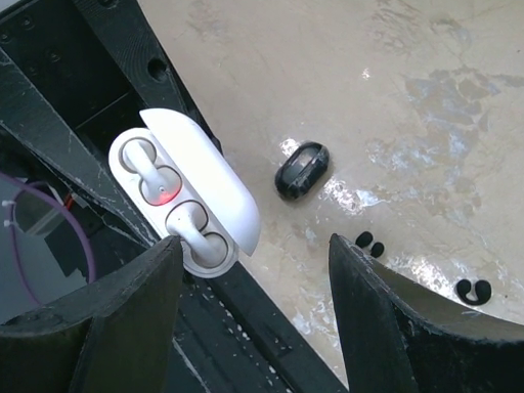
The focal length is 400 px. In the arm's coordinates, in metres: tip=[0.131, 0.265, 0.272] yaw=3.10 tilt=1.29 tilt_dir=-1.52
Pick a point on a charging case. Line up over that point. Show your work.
Charging case: pixel (190, 201)
Going straight down, the gripper lands at: (254, 244)
Offset right in the picture: about -0.022 m
Offset up in the picture: about 0.016 m
Picture right, in the arm's axes = (cos(yaw), sin(yaw)) = (cos(3.10), sin(3.10)) = (-0.999, 0.042)
Picture up, in the arm's axes = (-sin(yaw), cos(yaw)) = (-0.042, -0.999)
Move = offset right * picture right + offset up * picture up = -0.022 * (-0.999, 0.042) + 0.016 * (-0.042, -0.999) = (0.021, -0.017) m
Target = tip + move = (0.131, 0.265) + (0.021, -0.017) = (0.152, 0.248) m
Length of the move = sqrt(0.021^2 + (-0.017)^2) = 0.027 m
Lined up before the move (within 0.02 m)? 0.027 >= 0.02, so no
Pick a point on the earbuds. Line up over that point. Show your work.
Earbuds: pixel (365, 241)
Going straight down, the gripper lands at: (254, 244)
Offset right in the picture: about 0.033 m
Offset up in the picture: about 0.069 m
Picture right, in the arm's axes = (cos(yaw), sin(yaw)) = (cos(3.10), sin(3.10)) = (-0.999, 0.042)
Picture up, in the arm's axes = (-sin(yaw), cos(yaw)) = (-0.042, -0.999)
Move = offset right * picture right + offset up * picture up = 0.033 * (-0.999, 0.042) + 0.069 * (-0.042, -0.999) = (-0.036, -0.068) m
Target = tip + move = (0.131, 0.265) + (-0.036, -0.068) = (0.095, 0.197) m
Length of the move = sqrt((-0.036)^2 + (-0.068)^2) = 0.077 m
Lined up before the move (within 0.02 m)? 0.077 >= 0.02, so no
